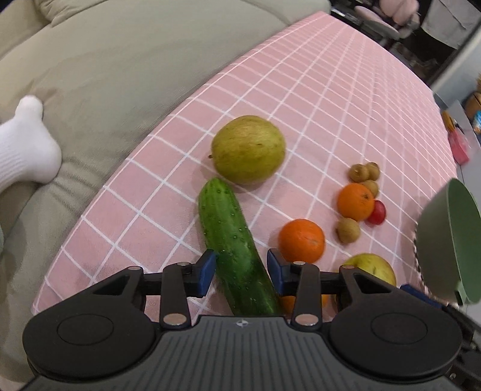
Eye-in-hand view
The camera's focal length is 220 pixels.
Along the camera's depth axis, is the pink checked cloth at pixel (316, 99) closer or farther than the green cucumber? farther
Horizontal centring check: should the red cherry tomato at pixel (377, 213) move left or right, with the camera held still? left
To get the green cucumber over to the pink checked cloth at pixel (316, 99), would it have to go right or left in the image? right
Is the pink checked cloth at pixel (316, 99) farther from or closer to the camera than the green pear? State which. farther
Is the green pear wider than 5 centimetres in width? yep
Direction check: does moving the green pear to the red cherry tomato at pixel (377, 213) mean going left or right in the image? right
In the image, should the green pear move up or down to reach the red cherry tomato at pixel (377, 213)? down
